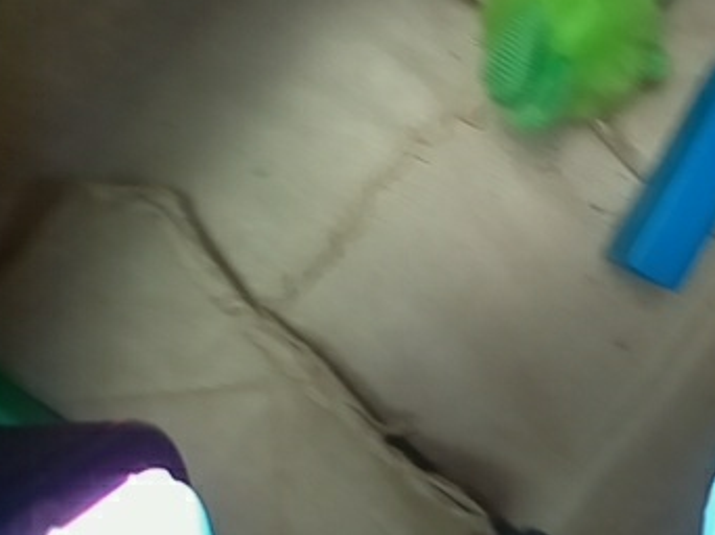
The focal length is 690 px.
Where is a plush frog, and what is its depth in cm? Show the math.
Location: (580, 32)
Edge pixels: (483, 6), (663, 6)
Size in pixels = 663 - 483 = 180 px
Physical size ≈ 4.7 cm
Depth = focal length * physical size / size in pixels = 690 * 4.7 / 180 = 18.0 cm
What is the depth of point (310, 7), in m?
0.21
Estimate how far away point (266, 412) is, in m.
0.20
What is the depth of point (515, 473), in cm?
19.8
